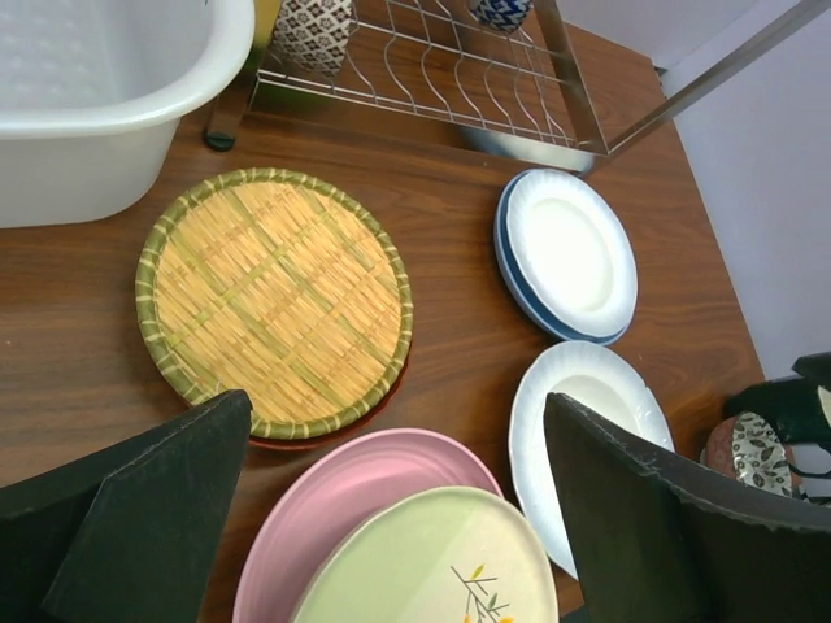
**Question:** Based on the photo, which is farther from the gripper's fingertips: the pink plate located at (377,470) or the cream plate located at (566,236)?
1) the cream plate
2) the pink plate
**Answer:** 1

**Question:** Keeping the camera still, which direction would the woven yellow plate located at (273,284) have to move to be centred left-to-right in the image? Choose left or right.
1) left
2) right
**Answer:** 2

**Question:** To get the pink plate located at (377,470) onto the woven yellow plate located at (273,284), is the required image direction down or up?
1) up
2) down
**Answer:** 1

